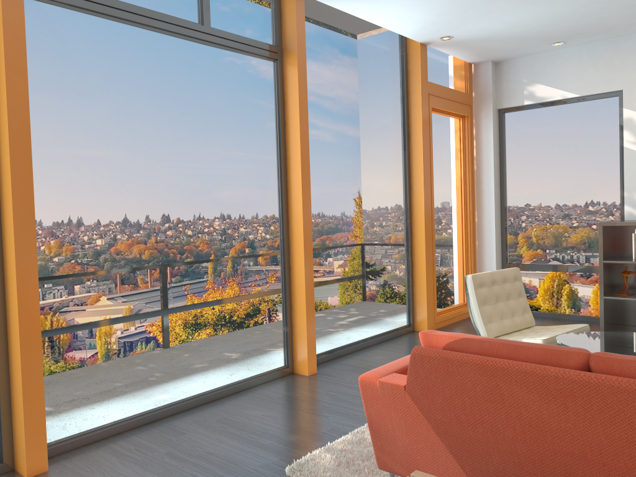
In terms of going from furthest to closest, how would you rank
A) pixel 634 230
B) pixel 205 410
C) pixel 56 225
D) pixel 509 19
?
pixel 634 230 > pixel 509 19 > pixel 205 410 > pixel 56 225

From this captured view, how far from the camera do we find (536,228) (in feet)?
22.0

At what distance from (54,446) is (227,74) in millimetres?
2763

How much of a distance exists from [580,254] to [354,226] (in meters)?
2.90

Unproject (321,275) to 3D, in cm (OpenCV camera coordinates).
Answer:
(3, 38, 500)

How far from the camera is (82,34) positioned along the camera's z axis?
10.9ft

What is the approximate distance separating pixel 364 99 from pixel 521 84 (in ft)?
7.73

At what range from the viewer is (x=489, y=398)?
201cm

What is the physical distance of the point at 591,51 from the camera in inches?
242

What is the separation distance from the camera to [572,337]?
12.1ft

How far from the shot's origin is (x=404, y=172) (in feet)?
19.8

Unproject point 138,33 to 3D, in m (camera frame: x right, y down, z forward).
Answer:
(-1.18, -1.32, 3.61)

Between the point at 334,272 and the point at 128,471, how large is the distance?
265cm

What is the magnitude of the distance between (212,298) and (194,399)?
722 millimetres

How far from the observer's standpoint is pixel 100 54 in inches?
135

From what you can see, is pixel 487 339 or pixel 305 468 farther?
pixel 305 468

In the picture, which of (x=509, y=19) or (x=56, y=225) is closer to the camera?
(x=56, y=225)

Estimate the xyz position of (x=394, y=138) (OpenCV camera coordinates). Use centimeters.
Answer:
(82, -102, 591)

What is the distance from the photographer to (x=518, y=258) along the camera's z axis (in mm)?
6877

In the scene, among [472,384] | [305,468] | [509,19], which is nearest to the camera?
[472,384]

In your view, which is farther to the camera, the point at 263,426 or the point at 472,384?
the point at 263,426

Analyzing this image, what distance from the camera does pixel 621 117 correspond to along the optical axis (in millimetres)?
6018

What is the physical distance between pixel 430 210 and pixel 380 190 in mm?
745
